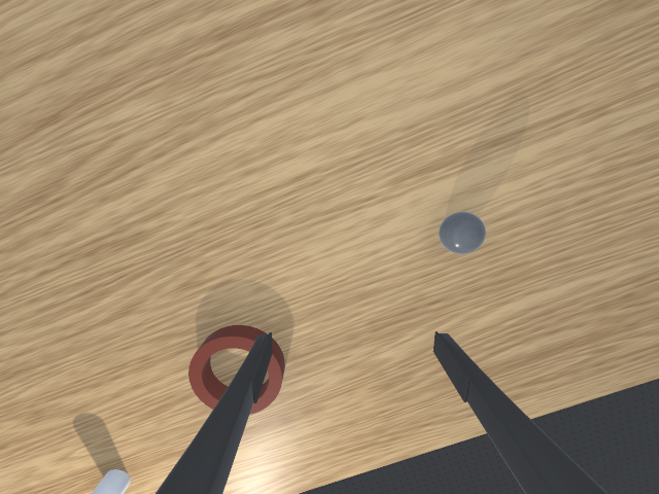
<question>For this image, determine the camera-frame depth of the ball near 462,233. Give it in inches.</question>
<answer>The camera is 10.2 inches from the ball near 462,233.</answer>
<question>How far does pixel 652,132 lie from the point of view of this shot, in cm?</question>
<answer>The camera is 27.9 centimetres from pixel 652,132.</answer>
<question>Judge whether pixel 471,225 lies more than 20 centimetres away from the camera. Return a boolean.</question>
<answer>True</answer>
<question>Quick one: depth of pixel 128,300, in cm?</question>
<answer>Somewhere near 31.6 centimetres.</answer>
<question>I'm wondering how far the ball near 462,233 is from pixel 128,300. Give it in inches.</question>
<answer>The distance is about 14.4 inches.</answer>
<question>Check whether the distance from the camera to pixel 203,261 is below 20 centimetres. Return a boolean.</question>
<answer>False</answer>
